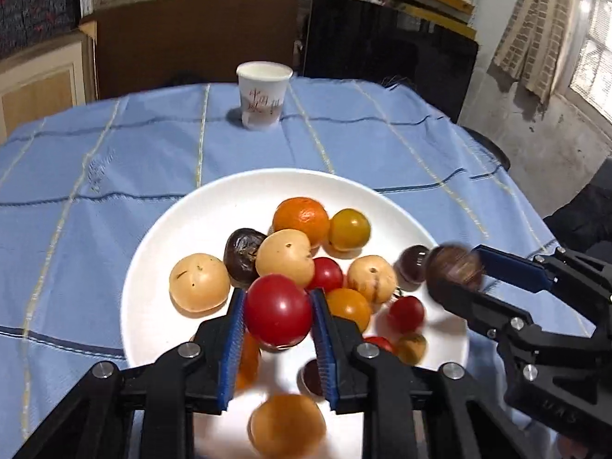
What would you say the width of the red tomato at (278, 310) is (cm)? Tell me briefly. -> Width-wise, the red tomato at (278, 310) comes in at 2.8 centimeters.
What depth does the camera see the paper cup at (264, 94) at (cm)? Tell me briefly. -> The z-distance from the camera to the paper cup at (264, 94) is 33.4 centimeters.
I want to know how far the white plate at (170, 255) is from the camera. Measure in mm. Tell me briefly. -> The depth of the white plate at (170, 255) is 207 millimeters.
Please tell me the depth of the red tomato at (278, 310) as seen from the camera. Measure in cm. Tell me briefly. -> Measured from the camera, the red tomato at (278, 310) is 9.8 centimeters away.
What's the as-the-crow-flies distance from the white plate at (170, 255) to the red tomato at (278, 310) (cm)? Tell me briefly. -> Straight-line distance, the white plate at (170, 255) to the red tomato at (278, 310): 13.6 centimeters.
